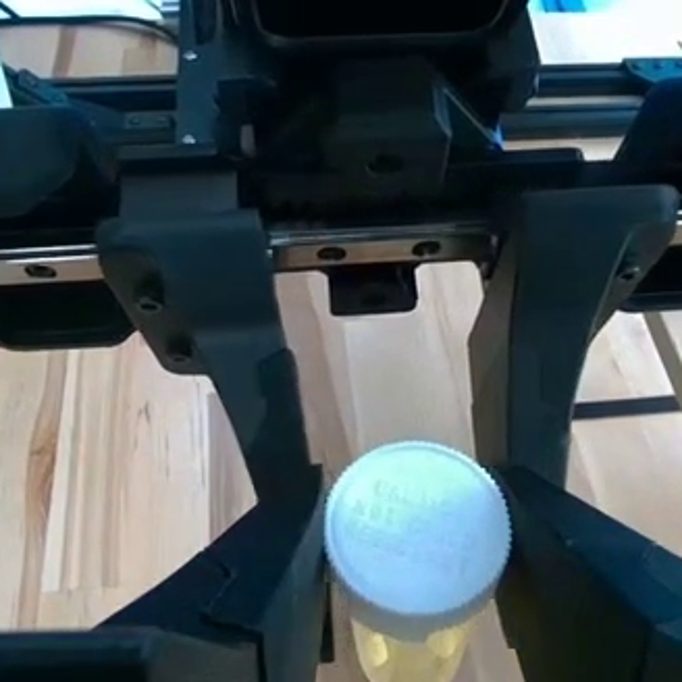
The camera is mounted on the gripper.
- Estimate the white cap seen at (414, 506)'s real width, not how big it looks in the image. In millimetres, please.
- The white cap seen at (414, 506): about 26mm.
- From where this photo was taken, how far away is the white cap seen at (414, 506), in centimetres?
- 9.4cm or so.
